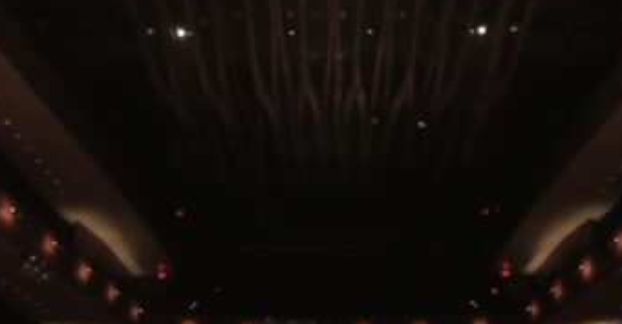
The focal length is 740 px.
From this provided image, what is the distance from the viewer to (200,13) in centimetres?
1023

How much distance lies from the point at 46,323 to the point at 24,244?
436cm

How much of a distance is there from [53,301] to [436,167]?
8159 mm

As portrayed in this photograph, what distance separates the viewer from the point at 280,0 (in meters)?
9.73

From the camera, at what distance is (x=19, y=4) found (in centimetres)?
1090

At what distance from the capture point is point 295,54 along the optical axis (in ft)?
35.0

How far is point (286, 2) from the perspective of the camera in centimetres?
1001

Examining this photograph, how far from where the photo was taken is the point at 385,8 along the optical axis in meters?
9.42

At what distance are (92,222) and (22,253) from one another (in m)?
3.00

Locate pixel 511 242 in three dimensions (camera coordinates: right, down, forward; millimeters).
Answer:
(4508, 1818, 16430)

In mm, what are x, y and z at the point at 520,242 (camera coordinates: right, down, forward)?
(4713, 1818, 16426)

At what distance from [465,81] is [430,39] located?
132cm

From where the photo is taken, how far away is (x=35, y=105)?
1136 centimetres

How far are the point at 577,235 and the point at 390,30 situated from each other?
8.69 m

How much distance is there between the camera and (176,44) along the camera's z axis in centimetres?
1050

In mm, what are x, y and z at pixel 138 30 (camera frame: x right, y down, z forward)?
(-2229, -1692, 9708)

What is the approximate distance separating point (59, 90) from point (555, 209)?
31.6 ft

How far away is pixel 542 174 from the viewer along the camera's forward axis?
14199 mm
